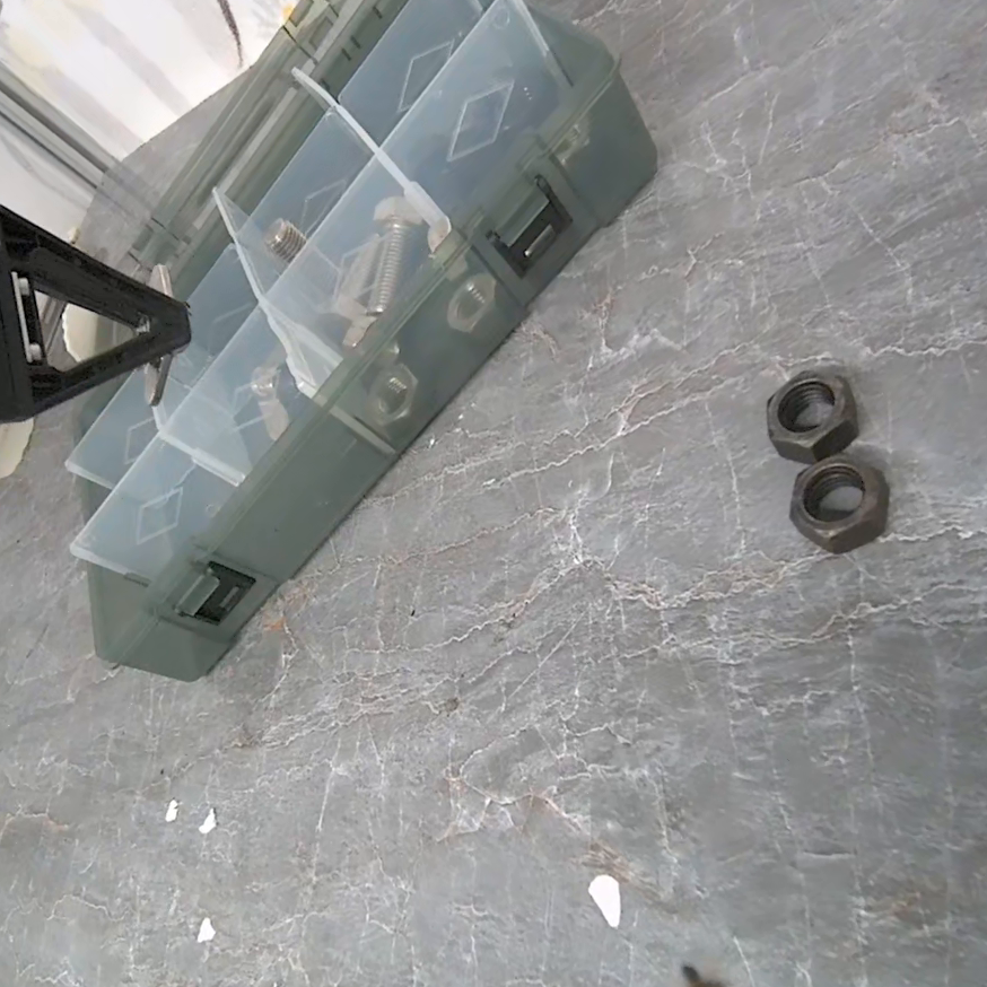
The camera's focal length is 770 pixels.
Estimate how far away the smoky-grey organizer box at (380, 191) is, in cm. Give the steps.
Physical size ≈ 27.5 cm
Opposite edges: (87, 518), (540, 13)
Size in the image = √((540 − 87)² + (518 − 13)²) = 678 px
Depth = focal length × physical size ÷ size in the image = 770 × 27.5 ÷ 678 = 31.2 cm
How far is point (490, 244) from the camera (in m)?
0.274
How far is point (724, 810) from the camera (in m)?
0.198
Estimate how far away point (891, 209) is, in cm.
22.2
